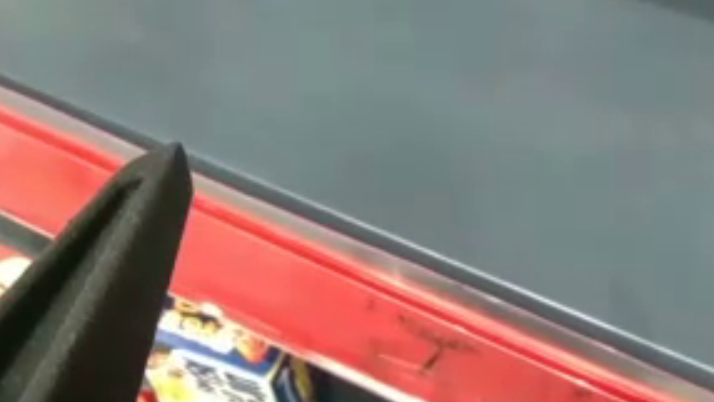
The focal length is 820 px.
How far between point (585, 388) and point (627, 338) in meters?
0.021

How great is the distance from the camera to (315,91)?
0.295 metres

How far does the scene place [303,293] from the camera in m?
0.279

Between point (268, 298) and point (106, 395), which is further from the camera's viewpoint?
point (268, 298)

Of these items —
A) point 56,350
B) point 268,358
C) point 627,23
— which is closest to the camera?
point 56,350

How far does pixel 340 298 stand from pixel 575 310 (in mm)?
77

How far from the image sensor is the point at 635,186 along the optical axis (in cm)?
26.7

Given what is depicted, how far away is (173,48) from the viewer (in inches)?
12.12

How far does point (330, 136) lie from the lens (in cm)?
28.2

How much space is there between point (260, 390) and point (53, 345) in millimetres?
457

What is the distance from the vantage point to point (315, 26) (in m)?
0.315

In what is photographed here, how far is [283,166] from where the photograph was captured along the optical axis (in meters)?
0.275

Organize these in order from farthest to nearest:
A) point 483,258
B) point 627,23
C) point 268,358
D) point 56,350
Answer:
point 268,358 → point 627,23 → point 483,258 → point 56,350

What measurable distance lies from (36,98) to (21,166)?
0.093ft

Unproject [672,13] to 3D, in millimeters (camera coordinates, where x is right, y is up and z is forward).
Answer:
(127, 75, 318)

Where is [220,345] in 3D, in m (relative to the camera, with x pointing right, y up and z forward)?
(-0.083, -0.091, 0.527)

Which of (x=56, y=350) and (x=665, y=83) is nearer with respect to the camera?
(x=56, y=350)

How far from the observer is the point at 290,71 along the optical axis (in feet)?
0.988

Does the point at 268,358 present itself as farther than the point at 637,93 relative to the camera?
Yes

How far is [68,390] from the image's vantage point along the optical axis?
0.088m

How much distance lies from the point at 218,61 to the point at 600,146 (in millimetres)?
140

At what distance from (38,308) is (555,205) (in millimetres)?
196

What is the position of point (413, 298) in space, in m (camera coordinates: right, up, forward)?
(0.018, -0.031, 0.258)
